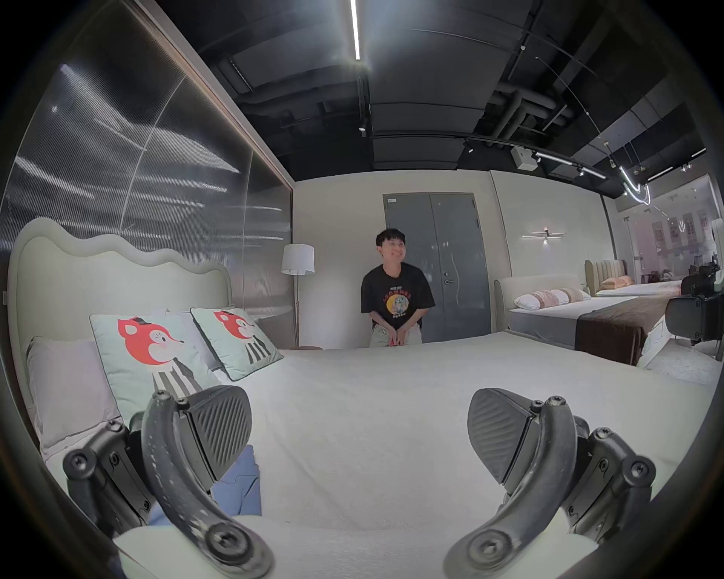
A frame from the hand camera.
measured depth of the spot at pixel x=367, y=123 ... 200 centimeters
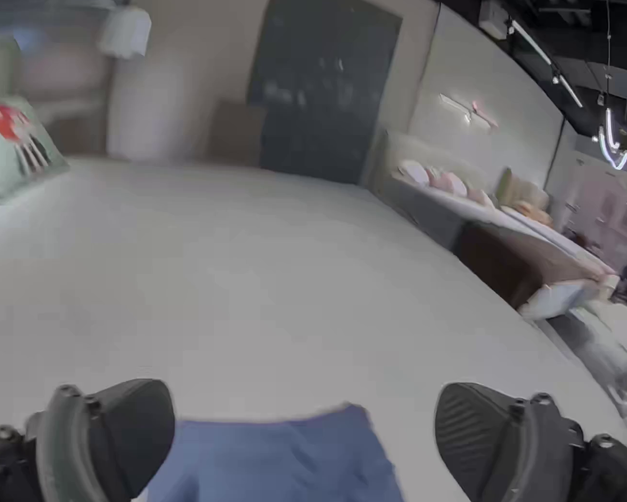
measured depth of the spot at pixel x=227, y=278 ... 45 centimeters
